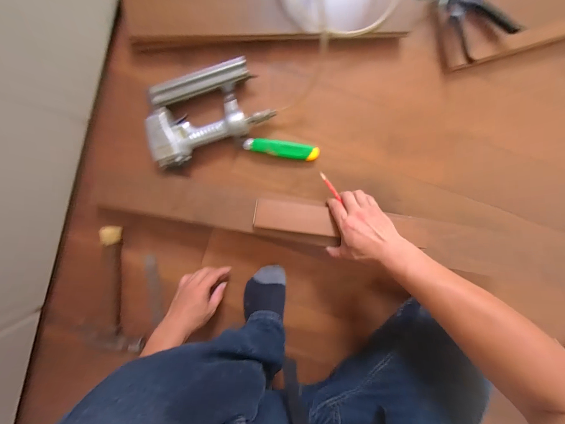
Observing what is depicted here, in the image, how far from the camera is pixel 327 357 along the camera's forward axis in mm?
581

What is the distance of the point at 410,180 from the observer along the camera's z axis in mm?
542

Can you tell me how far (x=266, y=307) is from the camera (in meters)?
0.54

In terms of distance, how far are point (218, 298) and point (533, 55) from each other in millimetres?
825

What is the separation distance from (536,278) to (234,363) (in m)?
0.62

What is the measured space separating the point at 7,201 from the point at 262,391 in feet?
1.75

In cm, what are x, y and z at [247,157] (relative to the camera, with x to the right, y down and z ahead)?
(-7.9, -12.2, 53.5)

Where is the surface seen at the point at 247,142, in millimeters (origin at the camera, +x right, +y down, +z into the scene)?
(-75, -148, 509)

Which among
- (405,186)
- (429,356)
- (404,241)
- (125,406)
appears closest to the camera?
(125,406)

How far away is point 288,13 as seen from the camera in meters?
0.48

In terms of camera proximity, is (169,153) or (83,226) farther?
(83,226)

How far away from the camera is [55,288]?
565 mm

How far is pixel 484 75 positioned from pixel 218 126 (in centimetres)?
57.0

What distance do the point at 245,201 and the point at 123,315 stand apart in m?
0.40

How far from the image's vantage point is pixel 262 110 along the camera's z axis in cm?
50.4

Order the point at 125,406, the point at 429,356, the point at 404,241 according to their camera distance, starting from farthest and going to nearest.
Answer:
the point at 429,356, the point at 404,241, the point at 125,406

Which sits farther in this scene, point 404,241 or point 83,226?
point 83,226

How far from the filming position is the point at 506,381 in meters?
0.28

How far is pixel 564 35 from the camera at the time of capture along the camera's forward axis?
48.7 cm

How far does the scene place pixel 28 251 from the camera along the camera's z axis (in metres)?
0.48

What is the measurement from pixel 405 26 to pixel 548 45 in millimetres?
301

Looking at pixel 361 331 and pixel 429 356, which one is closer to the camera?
pixel 429 356

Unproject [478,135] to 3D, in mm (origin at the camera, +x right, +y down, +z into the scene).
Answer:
(435, -170, 527)
